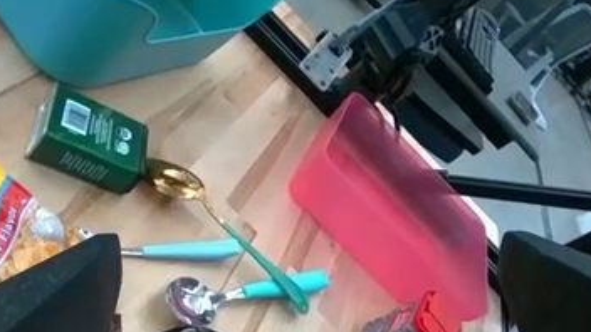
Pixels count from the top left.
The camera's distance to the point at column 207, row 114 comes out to 56cm.
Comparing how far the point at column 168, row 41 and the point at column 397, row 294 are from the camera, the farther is the point at column 397, row 294.
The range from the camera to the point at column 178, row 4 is 63cm.
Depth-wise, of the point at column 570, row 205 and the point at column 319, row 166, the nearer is the point at column 319, row 166.
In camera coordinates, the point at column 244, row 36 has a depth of 72cm.
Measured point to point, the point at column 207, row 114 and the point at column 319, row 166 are 13cm apart.
